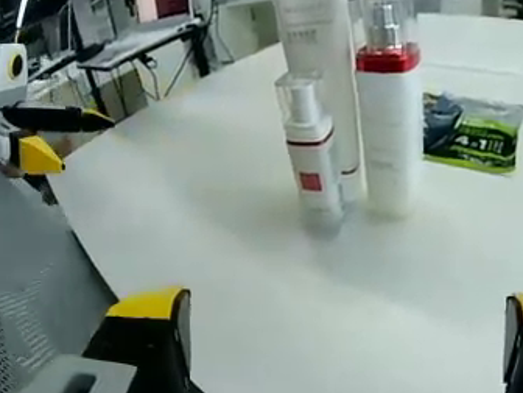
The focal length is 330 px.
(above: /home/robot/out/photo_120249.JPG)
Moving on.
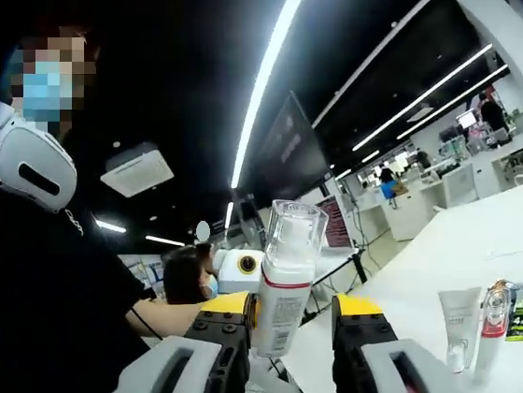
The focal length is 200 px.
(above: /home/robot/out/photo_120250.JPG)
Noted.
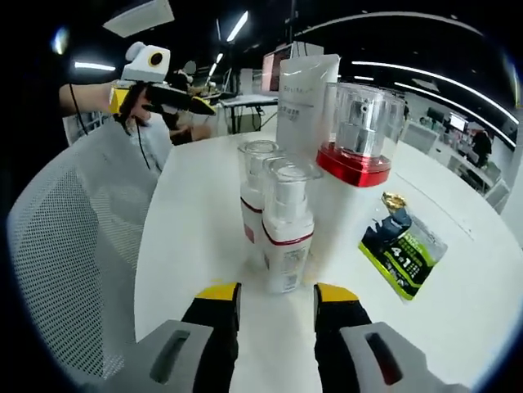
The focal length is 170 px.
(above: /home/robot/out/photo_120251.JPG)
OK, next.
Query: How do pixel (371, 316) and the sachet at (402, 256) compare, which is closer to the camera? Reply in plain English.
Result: I'd say pixel (371, 316).
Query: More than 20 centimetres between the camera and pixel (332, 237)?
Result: no
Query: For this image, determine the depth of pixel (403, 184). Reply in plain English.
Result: Somewhere near 33.0 centimetres.
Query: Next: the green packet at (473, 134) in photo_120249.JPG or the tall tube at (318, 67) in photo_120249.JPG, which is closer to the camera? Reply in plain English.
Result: Should be the tall tube.
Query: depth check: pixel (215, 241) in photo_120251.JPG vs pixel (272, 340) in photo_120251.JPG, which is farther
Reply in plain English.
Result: It's pixel (215, 241) in photo_120251.JPG.
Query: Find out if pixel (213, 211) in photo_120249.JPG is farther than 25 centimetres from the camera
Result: yes
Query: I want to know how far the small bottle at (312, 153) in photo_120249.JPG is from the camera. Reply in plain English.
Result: 20.7 centimetres from the camera.
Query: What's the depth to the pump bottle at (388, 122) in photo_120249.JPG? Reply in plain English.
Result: Depth: 19.2 centimetres.
